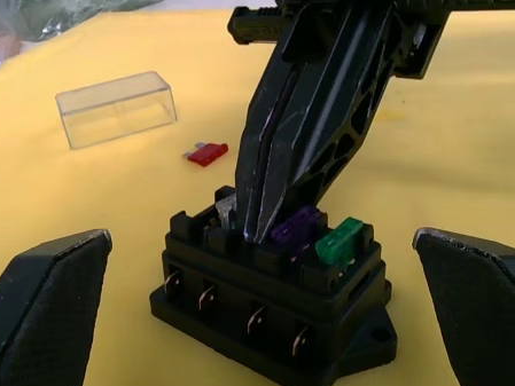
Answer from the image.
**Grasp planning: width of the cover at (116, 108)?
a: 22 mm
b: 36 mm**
b: 36 mm

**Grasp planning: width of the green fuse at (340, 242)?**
10 mm.

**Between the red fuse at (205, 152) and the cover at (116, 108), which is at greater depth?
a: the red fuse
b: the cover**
b: the cover

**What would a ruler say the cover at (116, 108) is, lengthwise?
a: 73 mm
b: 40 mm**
a: 73 mm

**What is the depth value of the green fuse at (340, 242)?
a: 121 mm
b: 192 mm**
a: 121 mm

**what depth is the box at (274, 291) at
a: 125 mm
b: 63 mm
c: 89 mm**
a: 125 mm

